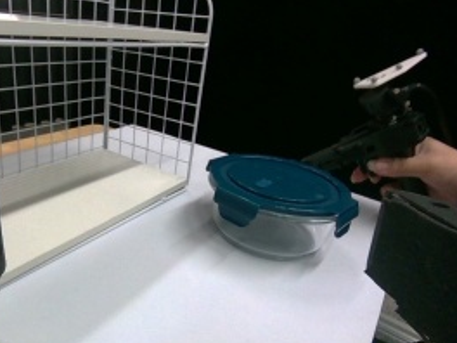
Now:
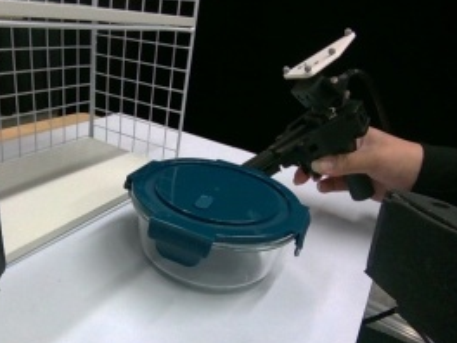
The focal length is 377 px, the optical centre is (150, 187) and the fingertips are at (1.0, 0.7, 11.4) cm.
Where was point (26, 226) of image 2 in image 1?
[46, 233]
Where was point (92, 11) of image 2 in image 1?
[108, 29]
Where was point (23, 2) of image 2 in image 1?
[43, 22]
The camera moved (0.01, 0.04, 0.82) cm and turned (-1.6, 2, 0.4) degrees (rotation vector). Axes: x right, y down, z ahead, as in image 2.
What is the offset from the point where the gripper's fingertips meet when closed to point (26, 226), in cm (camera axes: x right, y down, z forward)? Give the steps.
Same point in image 1: (46, 233)
Lens distortion: small
With the camera's turn undone = (46, 233) rotated by (1.6, -2, -0.4) degrees = (32, 224)
Disparity in x = 32 − 26 = 6 px, too small to triangulate
Estimated depth ≈ 34.5 cm
Right of the camera = (x − centre x) × depth ÷ focal length = (26 − 150) × 34.5 ÷ 377 = -11.3 cm
Down from the camera = (y − centre y) × depth ÷ focal length = (226 − 187) × 34.5 ÷ 377 = 3.6 cm
From the fingertips = (right, down, depth) − fingertips = (-11.3, 3.6, 34.5) − (1.0, 0.7, 11.4) = (-12.3, 2.9, 23.1) cm
Between the fingers? no
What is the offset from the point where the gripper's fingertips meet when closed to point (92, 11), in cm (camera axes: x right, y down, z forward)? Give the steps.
Same point in image 1: (108, 29)
Lens distortion: small
With the camera's turn undone = (108, 29) rotated by (1.6, -2, -0.4) degrees = (93, 16)
Disparity in y = 16 − 11 = 5 px, too small to triangulate
Estimated depth ≈ 29.5 cm
Right of the camera = (x − centre x) × depth ÷ focal length = (92 − 150) × 29.5 ÷ 377 = -4.5 cm
Down from the camera = (y − centre y) × depth ÷ focal length = (11 − 187) × 29.5 ÷ 377 = -13.8 cm
From the fingertips = (right, down, depth) − fingertips = (-4.5, -13.8, 29.5) − (1.0, 0.7, 11.4) = (-5.5, -14.5, 18.1) cm
Between the fingers? no
